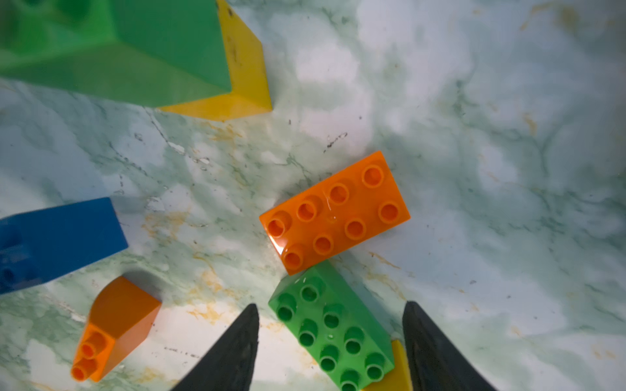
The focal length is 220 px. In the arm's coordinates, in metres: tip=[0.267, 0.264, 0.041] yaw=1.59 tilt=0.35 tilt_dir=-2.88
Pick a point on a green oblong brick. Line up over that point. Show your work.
Green oblong brick: pixel (332, 335)
Spot straight below the gripper: (328, 302)
Error right in the image ≈ 0.003 m
Error up in the image ≈ -0.016 m
Image right, in the arm's axes = (cos(yaw), sin(yaw)) = (cos(1.59), sin(1.59)) = (-0.019, 1.000)
Image up, in the arm's axes = (-sin(yaw), cos(yaw)) = (-1.000, -0.019)
Move = error right · image right + error up · image up = 0.003 · (-0.019, 1.000) + (-0.016) · (-1.000, -0.019) = (0.016, 0.003) m
Goal = tip + move = (0.267, 0.264) + (0.016, 0.003) = (0.283, 0.267) m
Length of the move = √(0.016² + 0.003²) = 0.016 m
Lined up already (within 0.02 m)? 0.016 < 0.02, so yes
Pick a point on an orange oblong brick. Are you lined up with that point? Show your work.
Orange oblong brick: pixel (335, 211)
Spot straight below the gripper: (328, 302)
Error right in the image ≈ 0.003 m
Error up in the image ≈ 0.041 m
Image right, in the arm's axes = (cos(yaw), sin(yaw)) = (cos(1.59), sin(1.59)) = (-0.019, 1.000)
Image up, in the arm's axes = (-sin(yaw), cos(yaw)) = (-1.000, -0.019)
Move = error right · image right + error up · image up = 0.003 · (-0.019, 1.000) + 0.041 · (-1.000, -0.019) = (-0.041, 0.002) m
Goal = tip + move = (0.267, 0.264) + (-0.041, 0.002) = (0.226, 0.266) m
Length of the move = √((-0.041)² + 0.002²) = 0.041 m
Lined up (within 0.02 m)? 0.041 ≥ 0.02, so no
